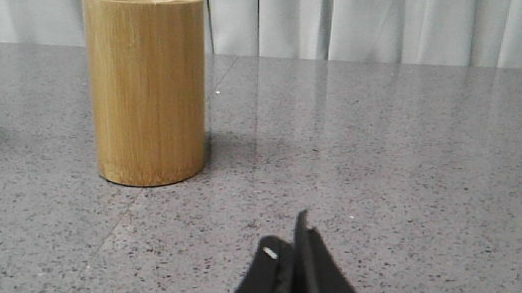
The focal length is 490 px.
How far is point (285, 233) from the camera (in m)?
0.31
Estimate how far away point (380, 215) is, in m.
0.33
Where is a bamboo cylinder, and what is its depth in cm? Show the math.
Location: (145, 34)
Endpoints: (91, 88), (204, 87)
Apparent size = √((204 − 91)² + (88 − 87)²) = 113 px
True size ≈ 7.7 cm
Depth = focal length × true size ÷ apparent size = 490 × 7.7 ÷ 113 = 33.4 cm
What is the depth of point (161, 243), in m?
0.29
